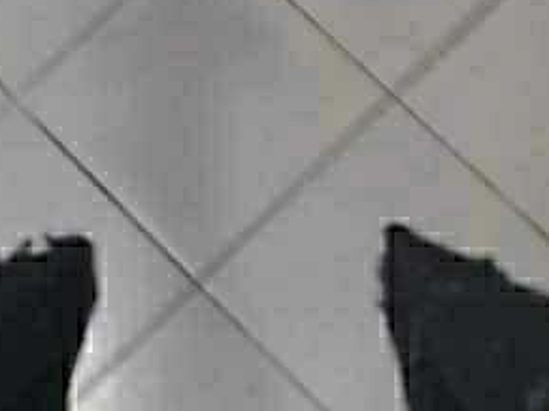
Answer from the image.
the point at column 193, row 379 distance from lens (feet) ... 4.0
the point at column 357, row 98 depth value (feet) ... 4.2
the point at column 159, row 74 distance to camera (feet) ... 4.2
